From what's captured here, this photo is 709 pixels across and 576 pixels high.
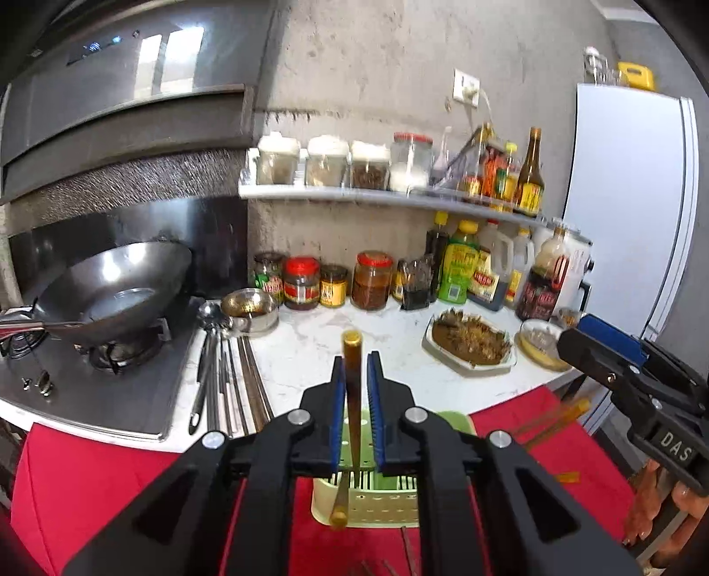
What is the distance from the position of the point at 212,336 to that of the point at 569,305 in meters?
1.03

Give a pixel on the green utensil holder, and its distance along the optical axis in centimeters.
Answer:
(368, 505), 19.1 centimeters

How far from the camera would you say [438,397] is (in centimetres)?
43.7

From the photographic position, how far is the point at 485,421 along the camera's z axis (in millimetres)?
380

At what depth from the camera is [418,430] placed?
7.2cm

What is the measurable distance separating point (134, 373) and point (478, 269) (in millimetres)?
872

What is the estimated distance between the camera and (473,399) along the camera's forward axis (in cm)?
43.0

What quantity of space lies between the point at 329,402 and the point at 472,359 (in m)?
0.48

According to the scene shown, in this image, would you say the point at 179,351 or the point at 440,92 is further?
the point at 440,92

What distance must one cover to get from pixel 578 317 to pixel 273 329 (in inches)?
35.11

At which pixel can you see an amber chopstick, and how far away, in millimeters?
[352, 368], 105 millimeters

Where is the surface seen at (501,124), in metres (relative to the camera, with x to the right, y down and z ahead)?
(0.436, -0.514, 0.599)

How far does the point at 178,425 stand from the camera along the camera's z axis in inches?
12.18

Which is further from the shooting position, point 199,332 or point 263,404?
point 199,332

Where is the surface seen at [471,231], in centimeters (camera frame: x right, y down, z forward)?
(31.7, -18.2, 67.4)

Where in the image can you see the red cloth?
(89, 479)

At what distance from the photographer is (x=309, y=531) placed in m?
0.22

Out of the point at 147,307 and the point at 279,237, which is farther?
the point at 279,237

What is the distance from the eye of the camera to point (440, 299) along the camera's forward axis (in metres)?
0.77

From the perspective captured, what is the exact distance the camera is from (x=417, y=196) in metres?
0.52
